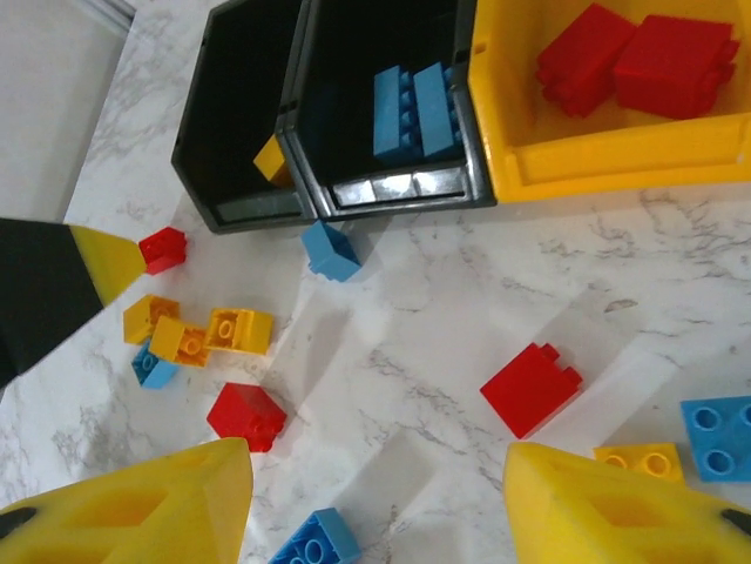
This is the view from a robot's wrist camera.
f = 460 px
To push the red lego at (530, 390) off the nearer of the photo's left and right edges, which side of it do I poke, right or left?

left

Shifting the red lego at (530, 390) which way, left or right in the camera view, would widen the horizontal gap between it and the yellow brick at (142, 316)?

right

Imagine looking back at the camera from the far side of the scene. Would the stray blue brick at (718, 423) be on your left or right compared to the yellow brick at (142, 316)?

left

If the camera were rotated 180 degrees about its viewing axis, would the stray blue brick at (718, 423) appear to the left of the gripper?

yes

